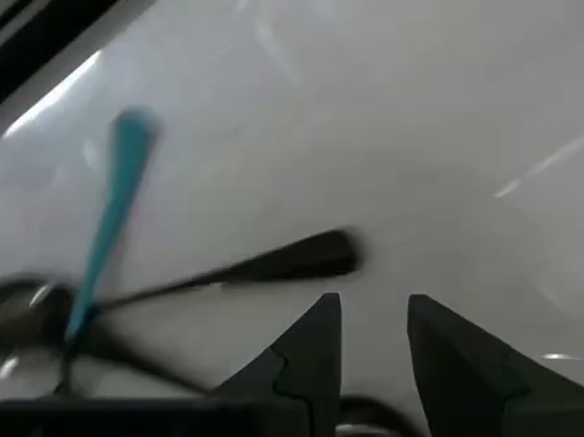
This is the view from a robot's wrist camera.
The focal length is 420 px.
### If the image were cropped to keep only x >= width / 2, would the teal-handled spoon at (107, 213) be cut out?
yes

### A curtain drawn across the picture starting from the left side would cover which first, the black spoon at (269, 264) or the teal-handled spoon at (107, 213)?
the teal-handled spoon

